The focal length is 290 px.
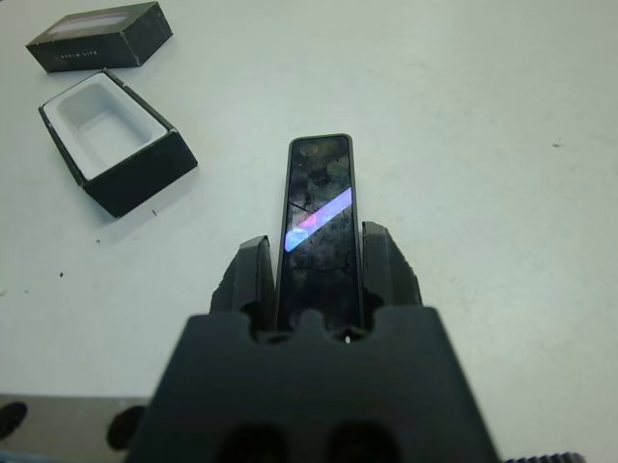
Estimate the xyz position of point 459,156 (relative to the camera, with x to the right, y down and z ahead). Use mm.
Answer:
(67, -43, 136)

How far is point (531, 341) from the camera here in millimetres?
91

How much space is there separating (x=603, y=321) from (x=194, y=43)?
1.020 feet

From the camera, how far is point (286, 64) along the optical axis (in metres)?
0.20

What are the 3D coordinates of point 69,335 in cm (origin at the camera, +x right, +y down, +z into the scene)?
(-10.0, 3.5, 11.3)

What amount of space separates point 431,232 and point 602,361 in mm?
66

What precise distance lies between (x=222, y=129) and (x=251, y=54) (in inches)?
3.40

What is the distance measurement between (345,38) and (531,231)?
0.619 feet

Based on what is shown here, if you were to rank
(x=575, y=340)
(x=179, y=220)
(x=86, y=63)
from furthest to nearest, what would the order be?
(x=86, y=63), (x=179, y=220), (x=575, y=340)

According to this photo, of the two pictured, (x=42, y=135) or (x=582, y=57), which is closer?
(x=582, y=57)

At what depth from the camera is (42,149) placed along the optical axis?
7.31 inches

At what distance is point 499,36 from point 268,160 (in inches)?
7.02

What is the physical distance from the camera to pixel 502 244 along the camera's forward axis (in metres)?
0.11

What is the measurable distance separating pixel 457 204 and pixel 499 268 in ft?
0.11

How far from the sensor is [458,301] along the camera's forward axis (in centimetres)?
10.1

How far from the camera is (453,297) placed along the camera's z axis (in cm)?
10.2

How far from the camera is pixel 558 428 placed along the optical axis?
0.08 m

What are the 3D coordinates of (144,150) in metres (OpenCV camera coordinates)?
(-0.082, -0.046, 0.135)

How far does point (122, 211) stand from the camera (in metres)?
0.14

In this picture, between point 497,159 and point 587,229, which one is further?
point 497,159

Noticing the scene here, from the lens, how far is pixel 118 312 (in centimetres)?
11.6

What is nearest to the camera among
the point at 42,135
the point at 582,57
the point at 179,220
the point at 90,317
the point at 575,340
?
the point at 575,340

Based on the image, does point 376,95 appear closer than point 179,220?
No
